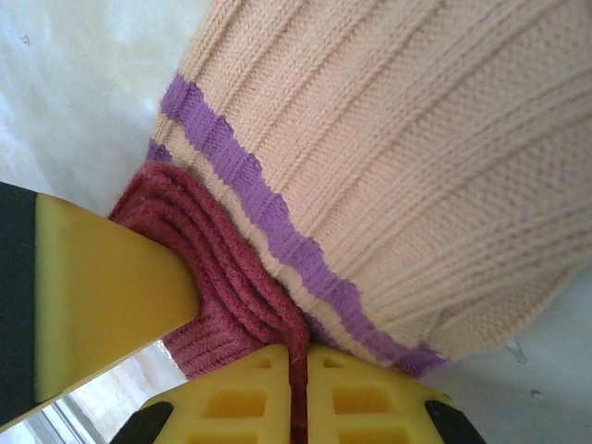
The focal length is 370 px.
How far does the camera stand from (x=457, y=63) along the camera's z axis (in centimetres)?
5.6

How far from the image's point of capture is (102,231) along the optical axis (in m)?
0.073

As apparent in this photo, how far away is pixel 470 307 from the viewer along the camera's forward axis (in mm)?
65

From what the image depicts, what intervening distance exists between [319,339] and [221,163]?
0.048 meters

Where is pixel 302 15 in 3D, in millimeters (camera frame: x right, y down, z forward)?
(1, -39, 67)

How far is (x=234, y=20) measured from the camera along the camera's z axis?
0.074 metres

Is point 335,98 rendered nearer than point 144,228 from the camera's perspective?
Yes

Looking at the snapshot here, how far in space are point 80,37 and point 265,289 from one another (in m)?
0.104

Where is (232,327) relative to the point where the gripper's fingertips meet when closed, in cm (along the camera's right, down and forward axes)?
(-1.7, -1.0, -0.2)

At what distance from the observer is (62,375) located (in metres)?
0.060

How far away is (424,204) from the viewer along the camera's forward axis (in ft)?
0.205

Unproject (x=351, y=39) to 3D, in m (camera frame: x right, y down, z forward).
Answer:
(0.010, -0.033, 0.064)

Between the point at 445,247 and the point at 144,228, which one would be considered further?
the point at 144,228

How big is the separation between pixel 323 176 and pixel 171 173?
0.045 meters

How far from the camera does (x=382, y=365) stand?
3.06 inches

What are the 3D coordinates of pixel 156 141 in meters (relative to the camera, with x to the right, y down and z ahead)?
(-0.037, -0.023, 0.097)

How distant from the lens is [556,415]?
2.71 inches

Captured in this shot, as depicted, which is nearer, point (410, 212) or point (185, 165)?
point (410, 212)

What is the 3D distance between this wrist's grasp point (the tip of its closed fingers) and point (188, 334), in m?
0.032

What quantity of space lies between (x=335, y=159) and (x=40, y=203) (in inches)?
2.15

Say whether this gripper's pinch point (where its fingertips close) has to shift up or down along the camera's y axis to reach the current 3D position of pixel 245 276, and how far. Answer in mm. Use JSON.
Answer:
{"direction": "up", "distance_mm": 23}

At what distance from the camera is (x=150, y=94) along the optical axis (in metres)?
0.107

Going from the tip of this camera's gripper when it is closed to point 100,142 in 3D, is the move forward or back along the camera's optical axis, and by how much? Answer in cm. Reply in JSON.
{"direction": "forward", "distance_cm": 3.3}

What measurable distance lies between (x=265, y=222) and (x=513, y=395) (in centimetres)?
6.3

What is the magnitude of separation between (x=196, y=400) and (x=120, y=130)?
9.2 centimetres
